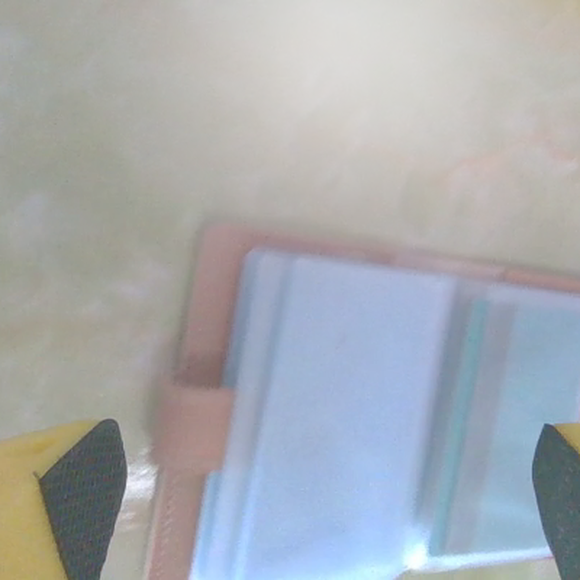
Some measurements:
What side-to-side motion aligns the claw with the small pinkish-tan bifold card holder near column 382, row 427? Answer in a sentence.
The lateral shift required before the jaws line up with the small pinkish-tan bifold card holder near column 382, row 427 is 0.015 meters to the right.
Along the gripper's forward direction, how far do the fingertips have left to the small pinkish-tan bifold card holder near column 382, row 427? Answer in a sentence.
To be level with the small pinkish-tan bifold card holder near column 382, row 427, the gripper must still advance 0.051 meters.
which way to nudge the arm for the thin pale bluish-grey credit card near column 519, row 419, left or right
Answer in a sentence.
To reach the thin pale bluish-grey credit card near column 519, row 419, the hand has to go right.
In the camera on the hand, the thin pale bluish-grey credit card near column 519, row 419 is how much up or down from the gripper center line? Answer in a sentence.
Seen from the wrist camera, the thin pale bluish-grey credit card near column 519, row 419 sits off the gripper axis vertically, at 0.076 meters down.
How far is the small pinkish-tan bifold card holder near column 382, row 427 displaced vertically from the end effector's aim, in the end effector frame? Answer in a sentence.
In the eye-in-hand camera, the up/down gap between the gripper's aim and the small pinkish-tan bifold card holder near column 382, row 427 is 0.058 meters down.
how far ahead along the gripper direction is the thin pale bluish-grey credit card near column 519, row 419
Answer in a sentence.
Only counting the approach direction, the thin pale bluish-grey credit card near column 519, row 419 is forward of the fingertip plane by 0.071 meters.
